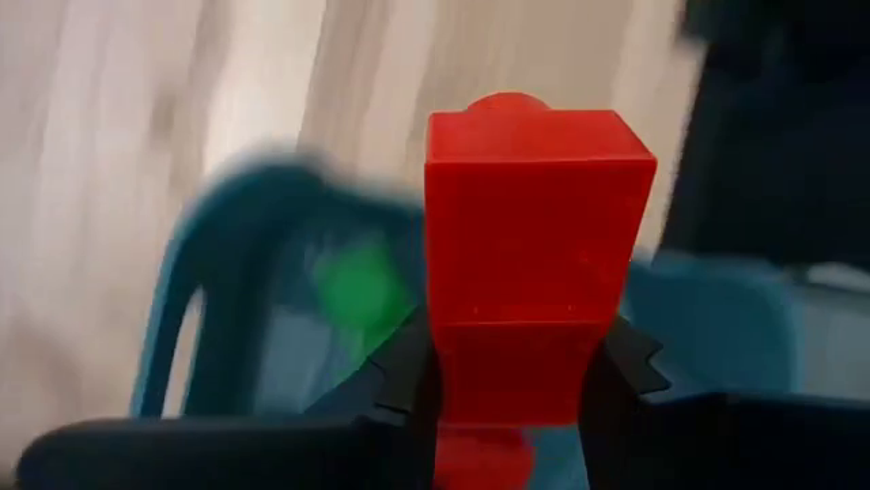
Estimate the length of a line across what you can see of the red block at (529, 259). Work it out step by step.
Real size: about 3.2 cm
Edge pixels: (427, 259), (627, 259)
Size in pixels = 627 - 427 = 200 px
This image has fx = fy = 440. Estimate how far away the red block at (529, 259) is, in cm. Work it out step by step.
Depth = focal length * real size / size in pixels = 440 * 3.2 / 200 = 7.0 cm
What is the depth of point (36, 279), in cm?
17.5
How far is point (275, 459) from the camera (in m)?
0.036
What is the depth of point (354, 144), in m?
0.198
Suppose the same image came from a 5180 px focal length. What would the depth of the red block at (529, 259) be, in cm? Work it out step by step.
Depth = focal length * real size / size in pixels = 5180 * 3.2 / 200 = 82.9 cm
